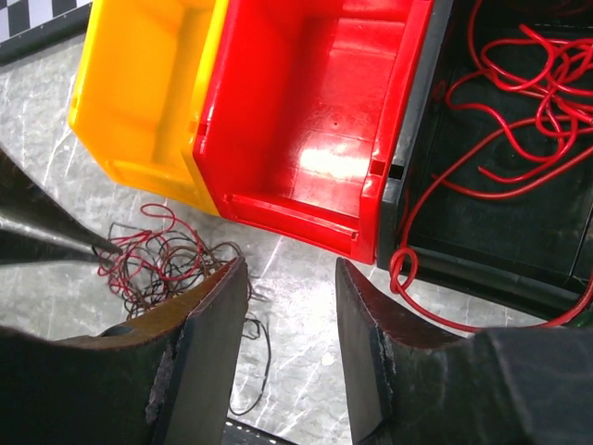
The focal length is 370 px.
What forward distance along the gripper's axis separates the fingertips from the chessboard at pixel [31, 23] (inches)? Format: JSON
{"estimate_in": 12.6}
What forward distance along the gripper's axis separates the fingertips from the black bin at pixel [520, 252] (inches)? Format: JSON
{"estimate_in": 1.9}
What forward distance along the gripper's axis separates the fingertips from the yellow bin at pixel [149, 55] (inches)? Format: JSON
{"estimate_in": 8.8}
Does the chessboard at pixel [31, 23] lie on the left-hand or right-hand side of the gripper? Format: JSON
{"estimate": "left"}
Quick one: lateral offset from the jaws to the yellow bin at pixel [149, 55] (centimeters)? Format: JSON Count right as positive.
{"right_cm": -12.8}
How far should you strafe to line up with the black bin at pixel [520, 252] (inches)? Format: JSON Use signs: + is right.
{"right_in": 5.5}
